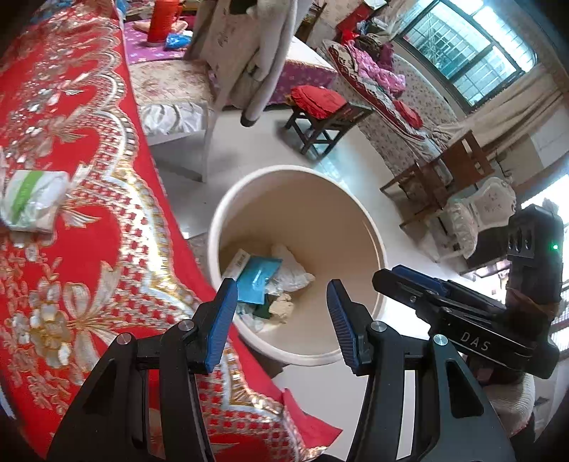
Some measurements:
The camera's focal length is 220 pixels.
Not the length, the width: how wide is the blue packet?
5.9 centimetres
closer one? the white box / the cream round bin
the cream round bin
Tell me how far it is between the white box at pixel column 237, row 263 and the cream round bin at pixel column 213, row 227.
22.0 centimetres
